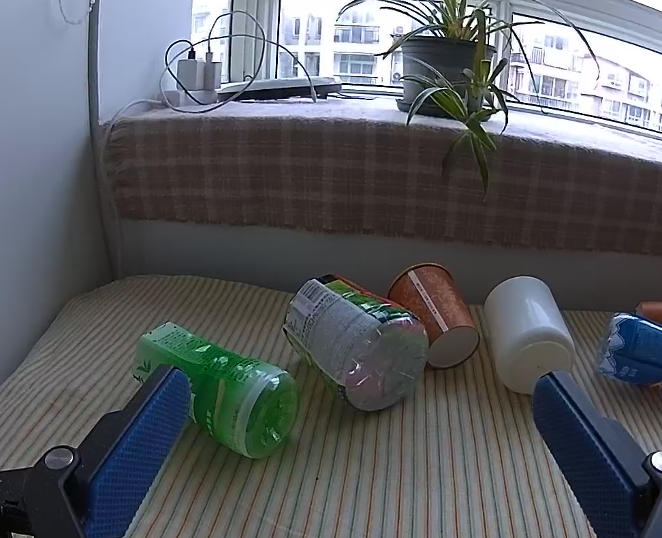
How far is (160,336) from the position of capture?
0.291 meters

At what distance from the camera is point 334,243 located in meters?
0.490

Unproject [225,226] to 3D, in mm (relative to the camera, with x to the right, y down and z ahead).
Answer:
(-128, -51, 497)

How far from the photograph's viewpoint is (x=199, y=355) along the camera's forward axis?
0.904 feet

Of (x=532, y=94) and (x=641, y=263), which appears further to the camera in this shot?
(x=532, y=94)

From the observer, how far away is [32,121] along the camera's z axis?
0.349 meters

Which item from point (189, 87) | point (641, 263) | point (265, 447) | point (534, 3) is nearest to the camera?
point (265, 447)

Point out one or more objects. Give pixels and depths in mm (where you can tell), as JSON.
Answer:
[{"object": "plaid cloth", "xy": [391, 183], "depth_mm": 452}, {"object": "potted plant", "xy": [442, 67]}, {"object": "striped bench", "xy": [357, 503], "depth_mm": 233}, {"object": "clear bottle", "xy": [357, 346]}, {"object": "white jar", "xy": [527, 343], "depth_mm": 296}, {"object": "green bottle", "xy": [221, 391], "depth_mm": 246}]

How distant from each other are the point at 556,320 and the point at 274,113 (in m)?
0.363

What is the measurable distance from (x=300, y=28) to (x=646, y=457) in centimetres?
125.0

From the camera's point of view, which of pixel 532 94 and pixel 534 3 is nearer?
pixel 534 3

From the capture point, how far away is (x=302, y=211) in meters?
0.476

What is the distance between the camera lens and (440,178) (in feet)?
1.451

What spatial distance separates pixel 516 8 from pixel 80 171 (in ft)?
3.733

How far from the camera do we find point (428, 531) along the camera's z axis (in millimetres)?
212

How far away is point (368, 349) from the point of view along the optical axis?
0.274 meters

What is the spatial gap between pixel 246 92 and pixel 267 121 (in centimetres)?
25.7

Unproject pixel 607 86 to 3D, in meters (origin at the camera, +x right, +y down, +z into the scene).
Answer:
(0.851, -0.565, 1.004)
